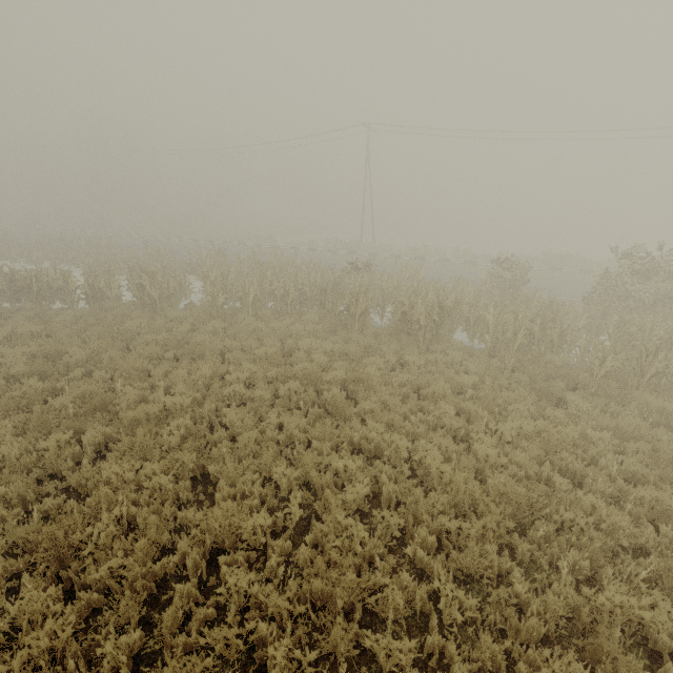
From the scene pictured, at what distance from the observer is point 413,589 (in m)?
4.19

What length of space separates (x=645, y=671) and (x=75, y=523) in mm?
7243

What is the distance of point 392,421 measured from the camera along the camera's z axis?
24.2ft

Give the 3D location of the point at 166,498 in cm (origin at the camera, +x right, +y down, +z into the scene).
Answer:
(-273, 261, 540)

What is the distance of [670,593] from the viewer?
435cm

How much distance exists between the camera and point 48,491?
18.3 ft

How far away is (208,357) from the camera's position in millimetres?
9703

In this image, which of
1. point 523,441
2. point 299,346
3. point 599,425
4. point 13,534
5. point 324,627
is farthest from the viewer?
point 299,346

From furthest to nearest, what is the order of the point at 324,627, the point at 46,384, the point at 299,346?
the point at 299,346 > the point at 46,384 > the point at 324,627

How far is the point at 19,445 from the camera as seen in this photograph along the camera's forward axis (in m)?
6.13

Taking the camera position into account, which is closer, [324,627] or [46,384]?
[324,627]

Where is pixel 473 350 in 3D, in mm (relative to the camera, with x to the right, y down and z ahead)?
(4531, 469, 11109)

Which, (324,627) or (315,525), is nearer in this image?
(324,627)

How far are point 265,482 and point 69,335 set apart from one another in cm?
998

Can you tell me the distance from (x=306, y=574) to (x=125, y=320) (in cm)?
1200

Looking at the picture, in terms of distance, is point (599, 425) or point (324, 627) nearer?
point (324, 627)

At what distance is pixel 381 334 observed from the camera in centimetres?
1230

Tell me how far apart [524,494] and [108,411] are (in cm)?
849

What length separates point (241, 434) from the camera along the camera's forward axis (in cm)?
623

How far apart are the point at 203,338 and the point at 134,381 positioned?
104 inches

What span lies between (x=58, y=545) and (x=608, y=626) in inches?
267

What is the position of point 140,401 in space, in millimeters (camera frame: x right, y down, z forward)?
(-4685, 1545, 8039)
